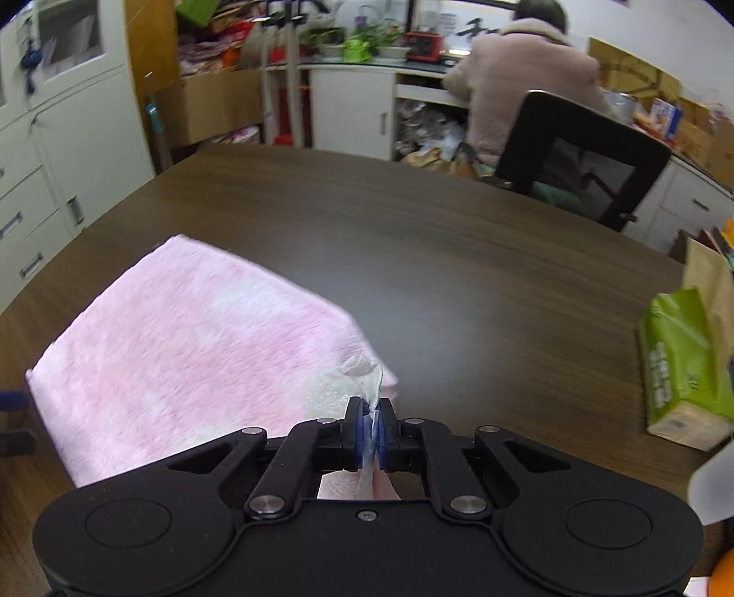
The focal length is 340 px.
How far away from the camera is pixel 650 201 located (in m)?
1.082

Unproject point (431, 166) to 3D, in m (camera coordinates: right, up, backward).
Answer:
(0.270, 0.683, -1.382)

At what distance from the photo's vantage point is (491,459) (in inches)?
3.01

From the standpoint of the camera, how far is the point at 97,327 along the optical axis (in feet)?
0.924

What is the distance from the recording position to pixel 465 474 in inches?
2.67

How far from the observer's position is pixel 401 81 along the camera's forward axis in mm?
1244

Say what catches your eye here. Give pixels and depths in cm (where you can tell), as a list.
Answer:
- towel (183, 348): 27.0 cm
- green package (683, 362)

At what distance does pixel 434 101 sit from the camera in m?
1.249

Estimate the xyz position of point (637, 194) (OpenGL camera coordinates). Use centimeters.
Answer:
(72.4, 34.8, -67.3)

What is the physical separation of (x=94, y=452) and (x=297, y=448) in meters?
0.247

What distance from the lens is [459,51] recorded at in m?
1.398

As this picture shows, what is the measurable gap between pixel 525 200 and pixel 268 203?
1.270ft

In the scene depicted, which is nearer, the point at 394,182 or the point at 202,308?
the point at 202,308

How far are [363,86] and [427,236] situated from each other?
1.296 metres

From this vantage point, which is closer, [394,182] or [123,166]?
[394,182]

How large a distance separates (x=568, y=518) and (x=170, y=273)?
0.398m

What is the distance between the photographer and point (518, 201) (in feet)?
1.560

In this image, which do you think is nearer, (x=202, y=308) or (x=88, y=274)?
(x=202, y=308)
